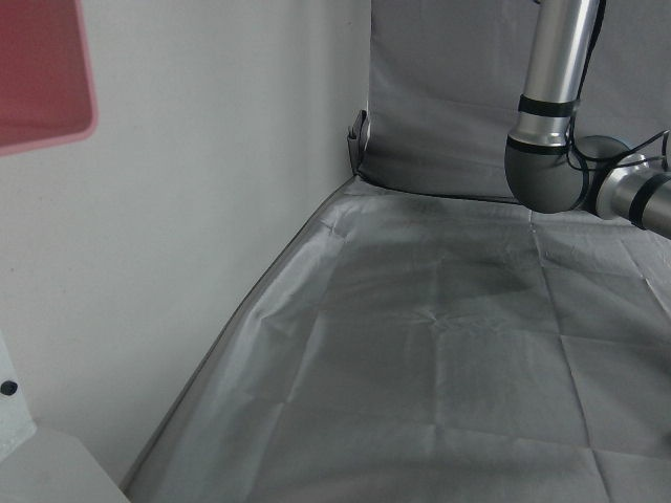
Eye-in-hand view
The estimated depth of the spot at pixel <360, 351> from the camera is 69.7 centimeters.
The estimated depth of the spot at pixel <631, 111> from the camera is 108.4 centimeters.
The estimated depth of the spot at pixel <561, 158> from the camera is 73.3 centimeters.
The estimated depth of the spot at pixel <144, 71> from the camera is 44.9 centimeters.
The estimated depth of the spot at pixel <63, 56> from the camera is 24.9 centimeters.
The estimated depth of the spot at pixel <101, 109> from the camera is 40.7 centimeters.
